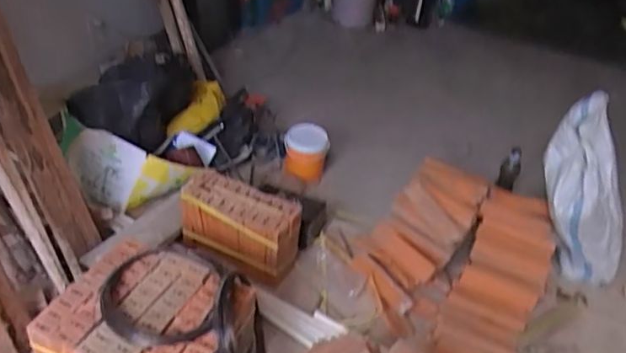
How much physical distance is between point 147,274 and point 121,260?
0.078 metres

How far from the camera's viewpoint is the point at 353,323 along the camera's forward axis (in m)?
1.603

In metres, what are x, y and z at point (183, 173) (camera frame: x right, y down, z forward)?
(-0.403, -0.008, 1.790)

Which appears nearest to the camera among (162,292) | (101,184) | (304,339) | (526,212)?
(162,292)

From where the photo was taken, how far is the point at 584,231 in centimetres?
163.6

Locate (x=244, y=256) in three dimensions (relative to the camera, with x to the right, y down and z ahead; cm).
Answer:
(-19.5, 22.9, 163.8)

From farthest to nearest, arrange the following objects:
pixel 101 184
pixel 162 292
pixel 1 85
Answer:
1. pixel 101 184
2. pixel 162 292
3. pixel 1 85

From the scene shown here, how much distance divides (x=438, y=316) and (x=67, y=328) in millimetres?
983

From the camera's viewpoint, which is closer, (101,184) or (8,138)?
(8,138)

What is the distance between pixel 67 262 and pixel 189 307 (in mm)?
418

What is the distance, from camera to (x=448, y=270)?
1.739 m

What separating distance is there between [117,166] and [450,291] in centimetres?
106.2

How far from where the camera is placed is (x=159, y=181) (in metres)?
1.763

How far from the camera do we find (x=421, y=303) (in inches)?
66.32

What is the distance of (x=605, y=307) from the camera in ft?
5.961

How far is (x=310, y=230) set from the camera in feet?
6.020

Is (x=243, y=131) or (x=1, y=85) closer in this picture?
(x=1, y=85)

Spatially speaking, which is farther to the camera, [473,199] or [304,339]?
[473,199]

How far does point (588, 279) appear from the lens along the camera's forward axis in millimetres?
1832

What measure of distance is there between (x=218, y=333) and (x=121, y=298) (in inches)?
9.60

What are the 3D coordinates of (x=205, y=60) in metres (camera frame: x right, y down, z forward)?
(-0.421, -0.459, 2.273)

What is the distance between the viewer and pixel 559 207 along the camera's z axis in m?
1.696

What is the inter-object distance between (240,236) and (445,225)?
2.021ft
